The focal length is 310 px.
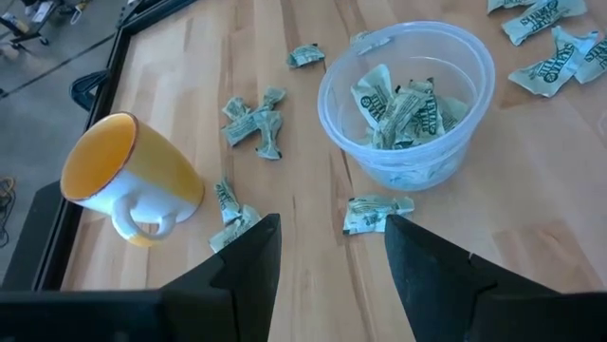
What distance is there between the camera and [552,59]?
23.5 centimetres

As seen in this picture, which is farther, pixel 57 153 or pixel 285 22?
pixel 57 153

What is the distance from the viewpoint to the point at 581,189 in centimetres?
20.1

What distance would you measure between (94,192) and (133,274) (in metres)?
0.126

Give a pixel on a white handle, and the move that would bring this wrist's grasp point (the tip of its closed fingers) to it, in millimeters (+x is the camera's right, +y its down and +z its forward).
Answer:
[122,218], offset (-156, 17, 133)

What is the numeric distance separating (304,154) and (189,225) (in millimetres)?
143

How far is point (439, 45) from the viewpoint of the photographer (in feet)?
0.674

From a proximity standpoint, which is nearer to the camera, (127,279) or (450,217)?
(450,217)

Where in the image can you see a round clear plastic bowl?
[408, 95]

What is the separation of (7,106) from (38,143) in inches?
42.77

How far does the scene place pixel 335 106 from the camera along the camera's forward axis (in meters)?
0.216

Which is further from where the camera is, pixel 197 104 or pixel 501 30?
pixel 197 104

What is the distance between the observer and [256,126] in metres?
0.333

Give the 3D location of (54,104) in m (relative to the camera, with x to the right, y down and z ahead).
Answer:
(-2.186, -0.605, 2.638)

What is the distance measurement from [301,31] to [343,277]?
1.004 ft

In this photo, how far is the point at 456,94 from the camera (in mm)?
215

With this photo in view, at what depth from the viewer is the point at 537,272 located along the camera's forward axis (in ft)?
0.626

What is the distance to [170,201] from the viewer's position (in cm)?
28.7

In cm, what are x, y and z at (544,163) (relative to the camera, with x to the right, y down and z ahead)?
(17.0, -0.7, 21.6)
